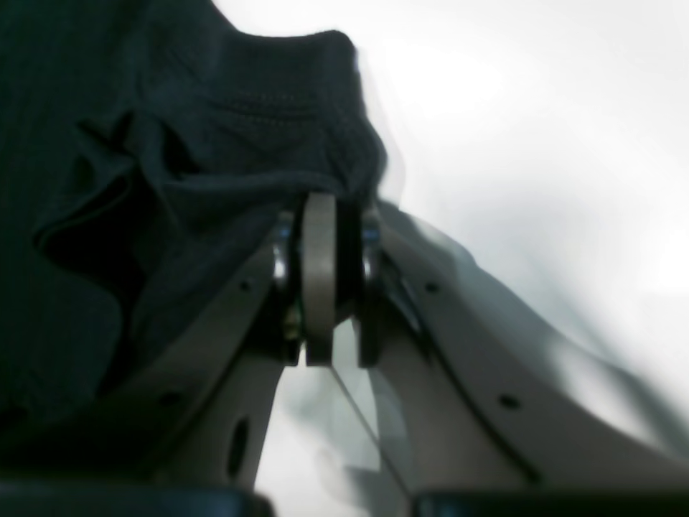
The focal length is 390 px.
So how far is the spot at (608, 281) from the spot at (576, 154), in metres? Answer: 0.032 metres
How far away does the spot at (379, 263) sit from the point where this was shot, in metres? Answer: 0.093 metres
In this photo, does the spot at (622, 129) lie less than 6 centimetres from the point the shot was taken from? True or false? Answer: false
